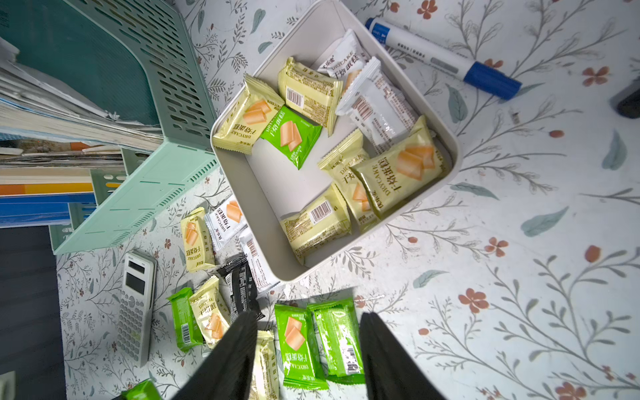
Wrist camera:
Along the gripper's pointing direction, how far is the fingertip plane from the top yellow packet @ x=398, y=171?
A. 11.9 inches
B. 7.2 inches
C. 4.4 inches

C

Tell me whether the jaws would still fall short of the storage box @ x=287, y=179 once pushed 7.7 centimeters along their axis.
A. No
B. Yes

B

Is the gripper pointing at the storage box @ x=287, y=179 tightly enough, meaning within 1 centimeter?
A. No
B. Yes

A

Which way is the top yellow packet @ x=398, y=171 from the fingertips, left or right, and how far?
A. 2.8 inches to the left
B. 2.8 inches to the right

B

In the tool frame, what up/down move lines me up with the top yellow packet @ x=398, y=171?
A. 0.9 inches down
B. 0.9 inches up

B

